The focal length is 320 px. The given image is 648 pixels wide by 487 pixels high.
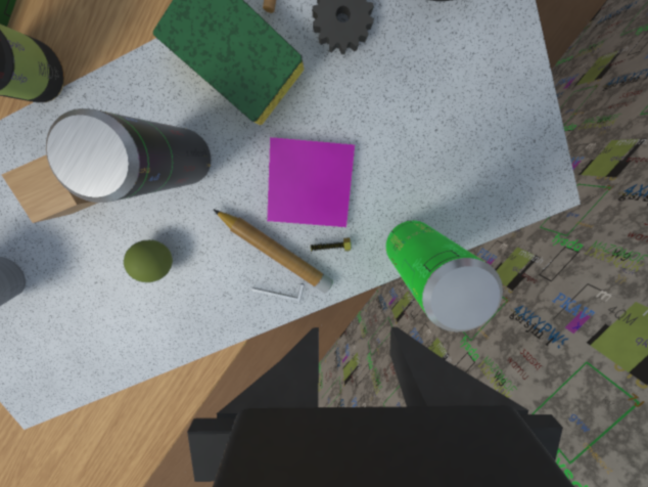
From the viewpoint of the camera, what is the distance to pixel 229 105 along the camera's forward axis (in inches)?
11.74

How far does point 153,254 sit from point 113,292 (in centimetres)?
9.3

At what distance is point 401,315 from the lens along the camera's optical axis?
83.1cm

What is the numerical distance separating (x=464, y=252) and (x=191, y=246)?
0.864ft

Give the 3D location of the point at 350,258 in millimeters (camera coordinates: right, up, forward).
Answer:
(28, -16, 339)

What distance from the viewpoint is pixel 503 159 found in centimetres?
31.3

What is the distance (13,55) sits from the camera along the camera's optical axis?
23.9cm

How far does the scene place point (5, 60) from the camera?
0.234 m

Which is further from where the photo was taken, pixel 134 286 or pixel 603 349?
pixel 603 349

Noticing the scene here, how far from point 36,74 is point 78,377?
0.322m

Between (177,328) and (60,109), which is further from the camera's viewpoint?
(177,328)

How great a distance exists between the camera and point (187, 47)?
25.4cm

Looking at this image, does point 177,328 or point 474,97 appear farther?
point 177,328

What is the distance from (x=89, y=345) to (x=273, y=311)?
217mm

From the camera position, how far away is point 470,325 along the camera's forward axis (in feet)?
0.693

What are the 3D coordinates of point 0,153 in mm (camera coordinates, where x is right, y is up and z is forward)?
(-314, 87, 308)

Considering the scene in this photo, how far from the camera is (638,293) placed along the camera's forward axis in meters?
0.378

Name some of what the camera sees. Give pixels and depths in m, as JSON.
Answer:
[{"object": "bolt", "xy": [333, 246], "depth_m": 0.326}, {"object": "hex key", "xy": [282, 295], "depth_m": 0.345}, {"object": "sponge", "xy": [231, 51], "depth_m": 0.255}, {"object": "ball", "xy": [147, 261], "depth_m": 0.296}, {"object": "tile", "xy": [309, 182], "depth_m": 0.308}, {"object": "marker", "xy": [276, 252], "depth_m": 0.319}]
